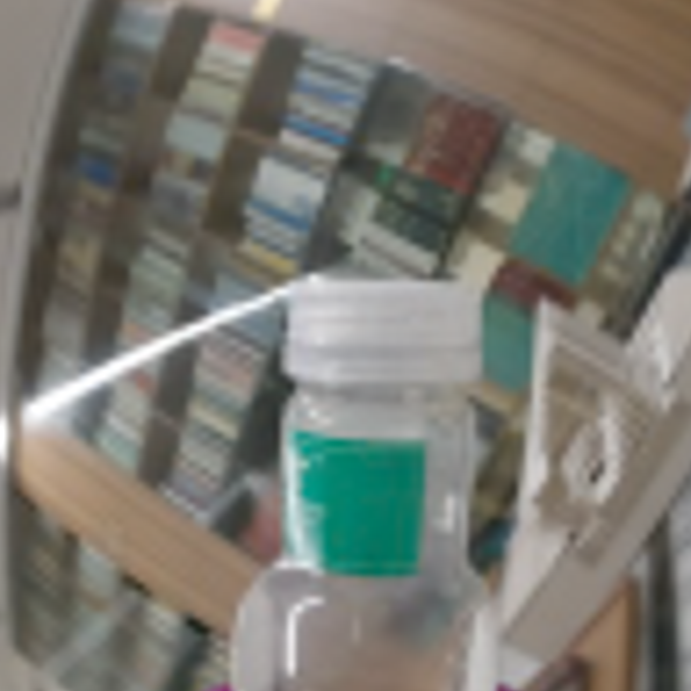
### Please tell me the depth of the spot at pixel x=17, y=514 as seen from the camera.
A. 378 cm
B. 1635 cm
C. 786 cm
A.

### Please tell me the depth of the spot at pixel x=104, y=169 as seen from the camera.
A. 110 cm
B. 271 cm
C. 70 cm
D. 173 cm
B.

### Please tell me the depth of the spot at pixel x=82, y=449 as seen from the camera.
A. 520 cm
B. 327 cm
B.

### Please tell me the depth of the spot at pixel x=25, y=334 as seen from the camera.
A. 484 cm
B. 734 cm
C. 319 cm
C.

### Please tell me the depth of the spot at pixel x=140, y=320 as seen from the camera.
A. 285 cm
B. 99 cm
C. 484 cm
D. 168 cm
A.

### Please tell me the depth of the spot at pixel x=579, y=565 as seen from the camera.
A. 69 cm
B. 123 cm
A.

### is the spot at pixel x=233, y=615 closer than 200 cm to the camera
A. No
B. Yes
A.

